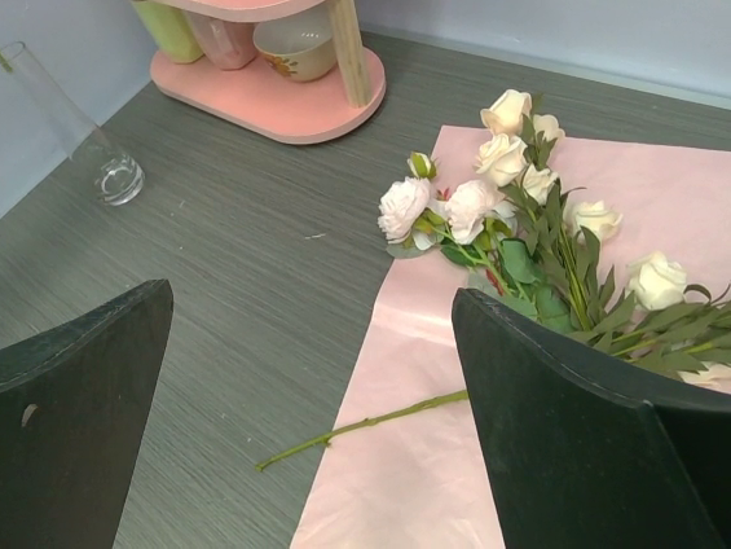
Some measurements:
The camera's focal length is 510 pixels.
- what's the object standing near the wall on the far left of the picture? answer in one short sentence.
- it's a tall clear vase.
- Could you work out how far sideways the hand needs to shift to line up with the flattened pink wrapping paper at <447, 446>, in centimetres? Format: JSON Positive means right.
- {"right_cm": 10.3}
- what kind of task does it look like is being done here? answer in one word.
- flower-arranging
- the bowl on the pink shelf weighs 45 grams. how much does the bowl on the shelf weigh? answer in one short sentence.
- the bowl weighs 45 grams.
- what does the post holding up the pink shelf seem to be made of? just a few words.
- light-colored wood
- Along the approach vector, what's the offset from the TCP to the flattened pink wrapping paper at <447, 446>, in centimetres? Format: JSON
- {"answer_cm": 4.7}
